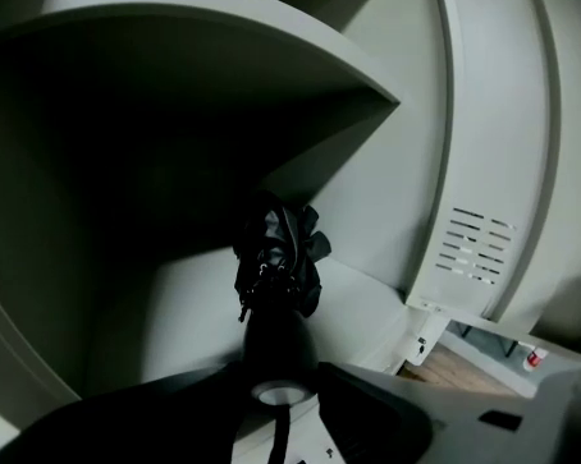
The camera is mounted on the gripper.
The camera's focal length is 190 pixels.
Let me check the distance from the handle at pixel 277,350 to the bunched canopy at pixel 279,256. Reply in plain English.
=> It's about 5.8 cm.
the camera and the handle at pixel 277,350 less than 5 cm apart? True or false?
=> false
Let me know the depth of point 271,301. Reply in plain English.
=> About 10.8 cm from the camera.
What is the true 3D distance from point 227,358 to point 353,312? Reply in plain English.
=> approx 11.5 cm
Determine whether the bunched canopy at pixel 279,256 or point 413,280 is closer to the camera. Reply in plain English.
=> The bunched canopy at pixel 279,256 is the nearer one.
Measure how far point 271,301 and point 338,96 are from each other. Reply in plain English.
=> approx 23.9 cm
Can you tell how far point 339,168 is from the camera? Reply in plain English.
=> Its depth is about 24.1 cm.
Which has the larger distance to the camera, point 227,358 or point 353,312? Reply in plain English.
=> Probably point 353,312.
